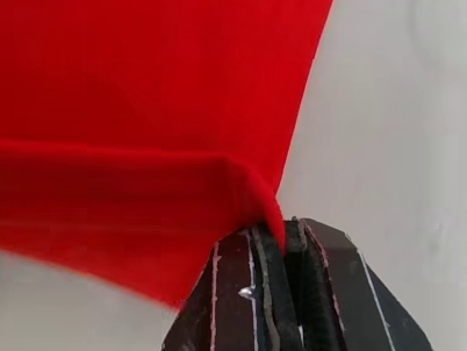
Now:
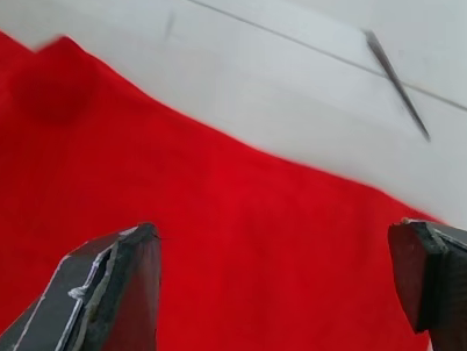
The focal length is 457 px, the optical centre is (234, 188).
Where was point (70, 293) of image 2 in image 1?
on the gripper
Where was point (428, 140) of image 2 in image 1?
out of view
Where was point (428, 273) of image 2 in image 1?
on the gripper
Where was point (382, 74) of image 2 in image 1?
out of view
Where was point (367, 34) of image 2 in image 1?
out of view
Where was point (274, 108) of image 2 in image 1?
out of view
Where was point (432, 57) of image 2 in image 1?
out of view
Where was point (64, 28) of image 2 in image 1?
out of view
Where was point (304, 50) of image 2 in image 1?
out of view
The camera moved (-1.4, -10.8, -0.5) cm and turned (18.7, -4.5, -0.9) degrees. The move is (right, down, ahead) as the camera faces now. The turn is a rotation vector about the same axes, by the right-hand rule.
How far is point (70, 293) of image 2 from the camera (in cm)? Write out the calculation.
In image 1: it moves with the camera, so can't triangulate
Estimated depth ≈ 6.6 cm
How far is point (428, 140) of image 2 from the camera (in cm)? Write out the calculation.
In image 1: out of view, so can't triangulate
Estimated depth ≈ 21.8 cm
